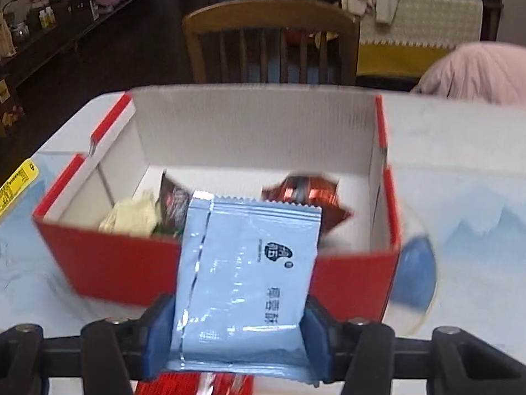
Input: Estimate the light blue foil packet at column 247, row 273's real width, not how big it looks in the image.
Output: About 4 centimeters
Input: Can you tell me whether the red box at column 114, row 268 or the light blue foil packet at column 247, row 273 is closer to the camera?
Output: The light blue foil packet
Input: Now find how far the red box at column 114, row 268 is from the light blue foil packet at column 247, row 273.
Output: About 22 centimeters
